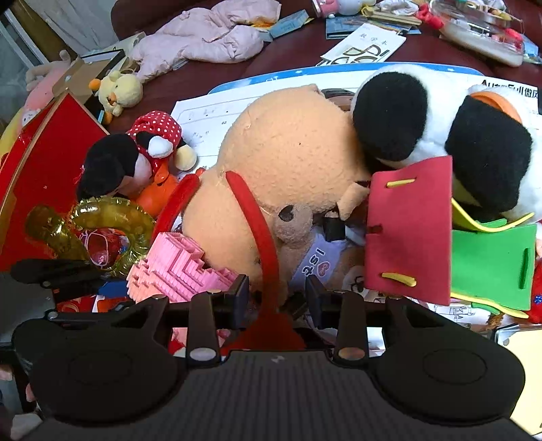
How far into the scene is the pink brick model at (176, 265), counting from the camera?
Roughly 166 millimeters.
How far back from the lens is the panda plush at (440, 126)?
It's 117 millimeters away.
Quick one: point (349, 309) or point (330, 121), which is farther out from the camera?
Looks like point (330, 121).
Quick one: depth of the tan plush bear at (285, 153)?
About 177 millimeters from the camera.
